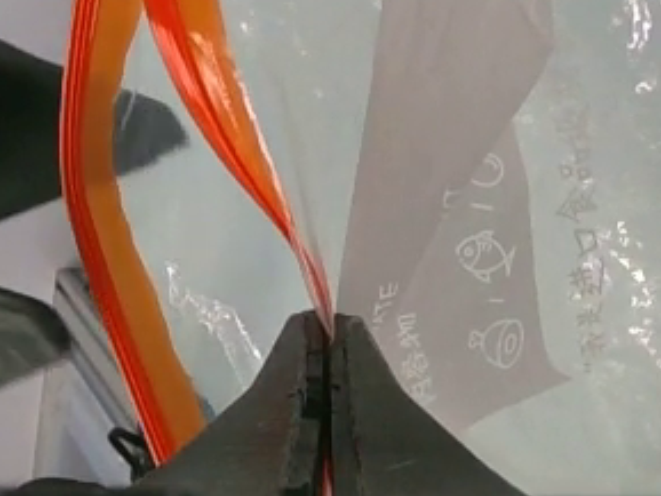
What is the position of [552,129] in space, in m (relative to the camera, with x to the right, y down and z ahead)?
(0.091, -0.050, 0.371)

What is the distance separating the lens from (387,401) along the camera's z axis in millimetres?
104

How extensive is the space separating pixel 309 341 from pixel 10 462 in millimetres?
842

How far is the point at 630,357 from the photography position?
35.6 cm

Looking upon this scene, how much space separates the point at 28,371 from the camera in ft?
0.613

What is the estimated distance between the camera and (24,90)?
247 millimetres

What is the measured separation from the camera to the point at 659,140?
0.343 metres

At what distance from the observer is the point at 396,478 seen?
8.2 centimetres

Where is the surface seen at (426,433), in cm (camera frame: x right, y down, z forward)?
(1.0, 1.9, 9.5)

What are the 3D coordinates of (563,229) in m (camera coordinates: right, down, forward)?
(0.096, -0.008, 0.371)

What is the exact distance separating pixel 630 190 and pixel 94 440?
0.592 meters

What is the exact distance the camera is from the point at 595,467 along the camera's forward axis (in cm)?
36.9

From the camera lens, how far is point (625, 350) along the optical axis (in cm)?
35.7

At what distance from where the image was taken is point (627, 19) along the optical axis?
0.349 metres
